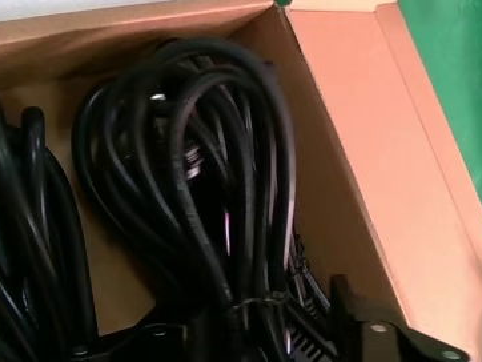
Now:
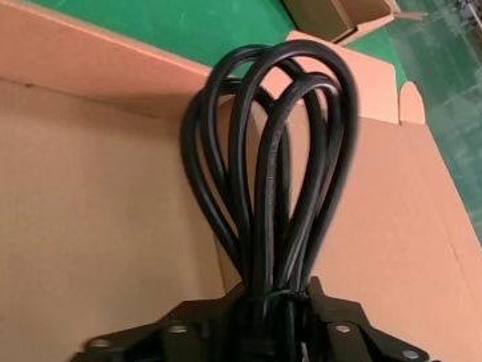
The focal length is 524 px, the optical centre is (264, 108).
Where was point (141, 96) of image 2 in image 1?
out of view
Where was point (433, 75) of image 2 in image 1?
out of view
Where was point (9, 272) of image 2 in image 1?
out of view
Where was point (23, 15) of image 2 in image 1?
out of view
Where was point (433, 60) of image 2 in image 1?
out of view
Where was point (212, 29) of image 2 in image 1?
out of view
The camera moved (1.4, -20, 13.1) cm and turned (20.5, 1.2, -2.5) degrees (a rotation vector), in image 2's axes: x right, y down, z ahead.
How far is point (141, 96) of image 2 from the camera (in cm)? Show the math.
Same point in image 1: out of view, so can't triangulate
Depth by eye ≈ 29.4 cm
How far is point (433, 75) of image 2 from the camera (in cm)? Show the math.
Same point in image 1: out of view, so can't triangulate
Depth by eye ≈ 349.6 cm
